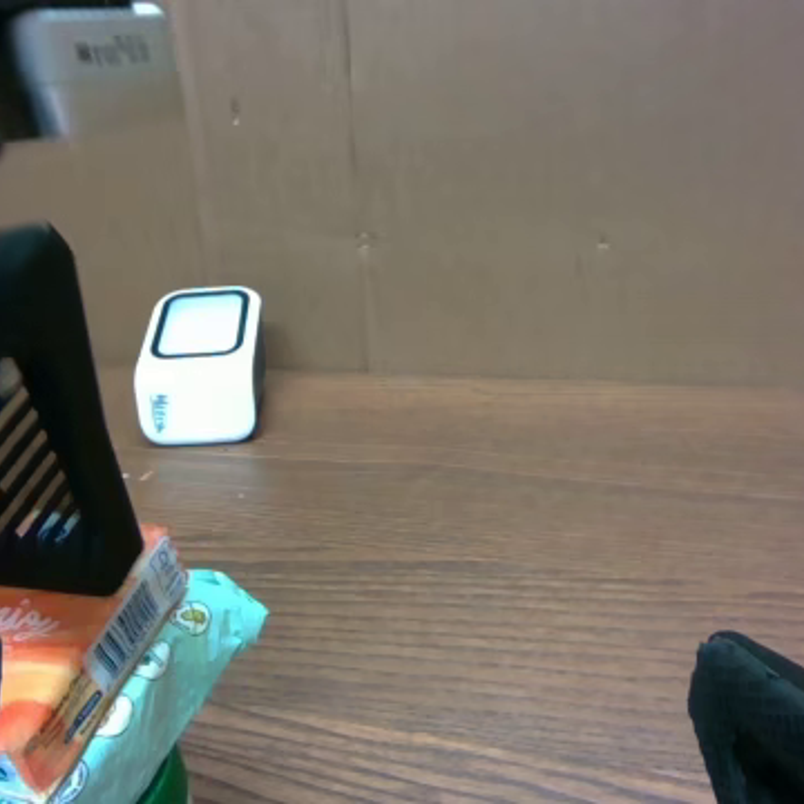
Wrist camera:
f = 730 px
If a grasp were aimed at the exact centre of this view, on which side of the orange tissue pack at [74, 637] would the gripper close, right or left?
right
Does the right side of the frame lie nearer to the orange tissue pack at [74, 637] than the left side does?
no
